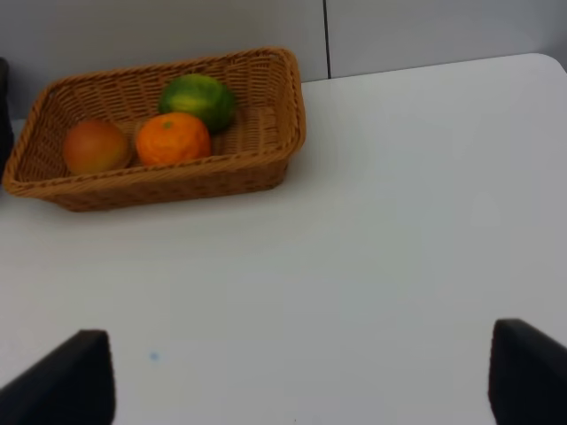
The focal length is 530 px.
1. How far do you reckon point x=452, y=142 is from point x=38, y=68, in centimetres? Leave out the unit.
47.8
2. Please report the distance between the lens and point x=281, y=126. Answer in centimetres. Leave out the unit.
58.2
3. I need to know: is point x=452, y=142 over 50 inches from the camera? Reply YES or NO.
NO.
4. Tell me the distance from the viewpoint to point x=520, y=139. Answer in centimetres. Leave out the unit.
55.0
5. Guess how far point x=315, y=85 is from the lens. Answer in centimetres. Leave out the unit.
66.5
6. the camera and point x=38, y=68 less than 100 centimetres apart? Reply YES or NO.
YES.
